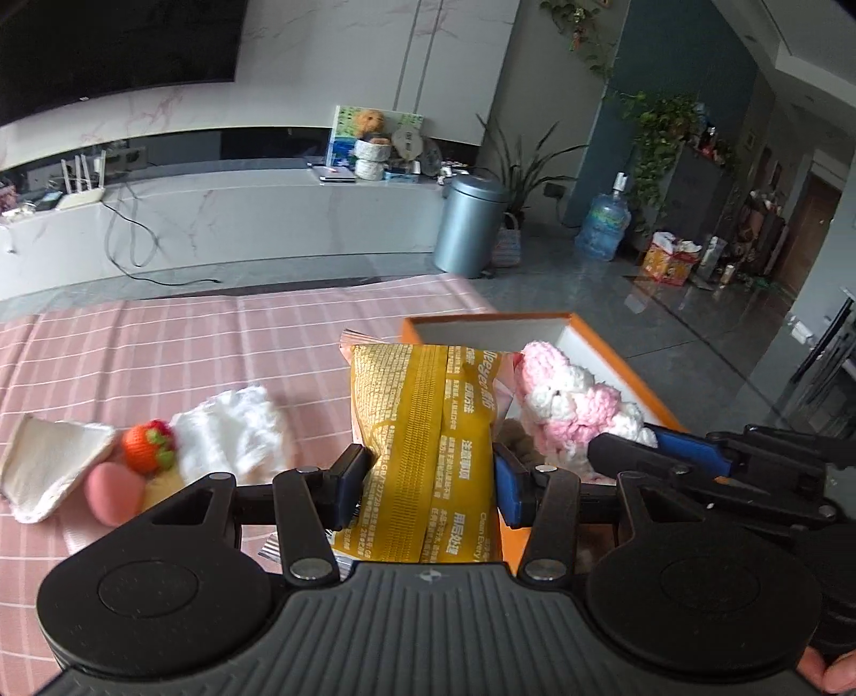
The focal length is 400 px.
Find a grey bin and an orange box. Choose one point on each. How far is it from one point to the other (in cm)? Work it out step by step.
Grey bin: at (476, 201), depth ≈ 146.9 cm
Orange box: at (670, 269), depth ≈ 233.3 cm
Difference in the image plane ≈ 145.7 cm
Depth difference = 233.3 - 146.9 = 86.4 cm
Straight-line distance = sqrt(difference in the image plane^2 + depth difference^2) = sqrt(145.7^2 + 86.4^2) = 169.4 cm
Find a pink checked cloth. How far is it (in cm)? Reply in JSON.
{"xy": [120, 363], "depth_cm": 37.6}
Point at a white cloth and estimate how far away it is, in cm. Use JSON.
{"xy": [236, 433], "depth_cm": 32.6}
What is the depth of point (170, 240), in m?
1.207
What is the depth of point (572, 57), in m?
1.624
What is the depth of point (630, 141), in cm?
212.2
